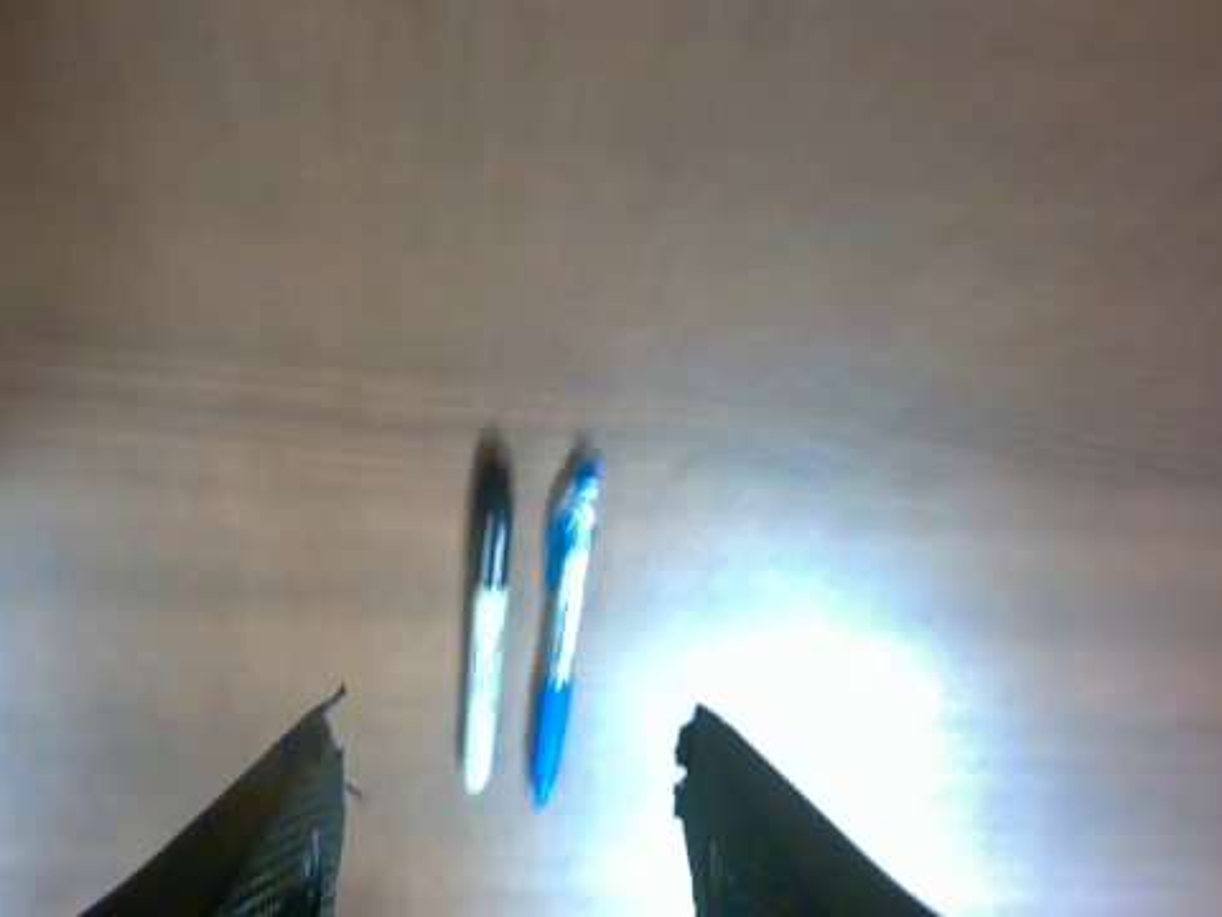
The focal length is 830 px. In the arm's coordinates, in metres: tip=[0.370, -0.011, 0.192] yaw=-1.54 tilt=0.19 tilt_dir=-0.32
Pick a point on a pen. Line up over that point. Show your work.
Pen: pixel (571, 523)
Going straight down, the gripper lands at: (480, 412)
Error right in the picture: about 0.033 m
Error up in the picture: about -0.040 m
Picture right, in the arm's axes = (cos(yaw), sin(yaw)) = (cos(-1.54), sin(-1.54)) = (0.031, -1.000)
Picture up, in the arm's axes = (-sin(yaw), cos(yaw)) = (1.000, 0.031)
Move = error right * picture right + error up * picture up = 0.033 * (0.031, -1.000) + (-0.040) * (1.000, 0.031) = (-0.039, -0.034) m
New position = tip + move = (0.370, -0.011) + (-0.039, -0.034) = (0.331, -0.045) m
Distance to move = sqrt((-0.039)^2 + (-0.034)^2) = 0.052 m
Lined up to begin with (within 0.02 m)? 0.052 >= 0.02, so no
